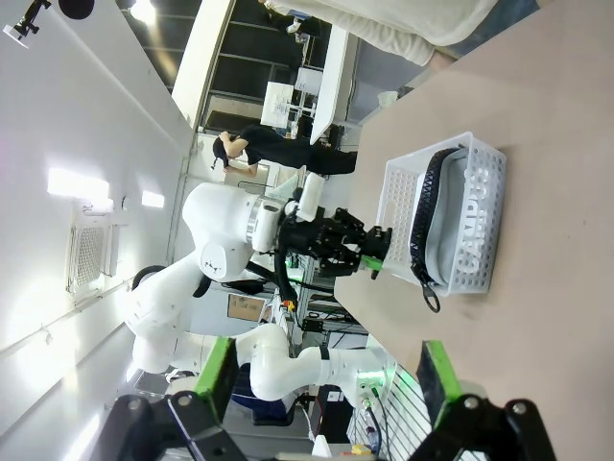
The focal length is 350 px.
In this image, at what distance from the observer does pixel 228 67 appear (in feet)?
17.845

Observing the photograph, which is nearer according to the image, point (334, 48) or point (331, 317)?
point (334, 48)

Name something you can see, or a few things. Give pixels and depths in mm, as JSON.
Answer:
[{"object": "basket", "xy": [480, 183], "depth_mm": 411}]

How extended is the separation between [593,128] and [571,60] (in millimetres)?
101

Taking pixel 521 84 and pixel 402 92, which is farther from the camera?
pixel 402 92

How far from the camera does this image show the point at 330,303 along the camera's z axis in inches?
108.17

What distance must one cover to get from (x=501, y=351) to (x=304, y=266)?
2.253m

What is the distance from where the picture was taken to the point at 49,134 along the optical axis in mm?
1665

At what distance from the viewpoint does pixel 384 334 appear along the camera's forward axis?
0.725 metres

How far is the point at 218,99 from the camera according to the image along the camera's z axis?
5551 mm

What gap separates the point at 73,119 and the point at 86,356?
2155 mm

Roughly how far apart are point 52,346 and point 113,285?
1310 mm

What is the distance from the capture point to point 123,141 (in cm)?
282.6

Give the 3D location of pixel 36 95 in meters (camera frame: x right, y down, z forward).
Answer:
(-1.540, -0.812, 1.420)

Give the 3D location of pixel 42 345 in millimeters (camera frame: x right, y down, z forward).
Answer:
(-1889, 762, 1876)

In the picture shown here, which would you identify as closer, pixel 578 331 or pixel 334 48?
pixel 578 331

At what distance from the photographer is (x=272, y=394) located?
85.6 cm

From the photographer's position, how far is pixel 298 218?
0.538 metres
